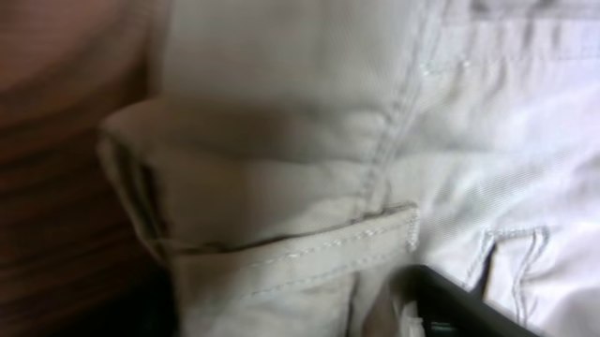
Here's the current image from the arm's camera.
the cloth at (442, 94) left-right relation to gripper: Right.
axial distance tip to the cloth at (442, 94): 47 mm.
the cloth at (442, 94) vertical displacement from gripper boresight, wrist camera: 47 mm up.
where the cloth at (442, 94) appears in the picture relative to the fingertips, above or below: Above.
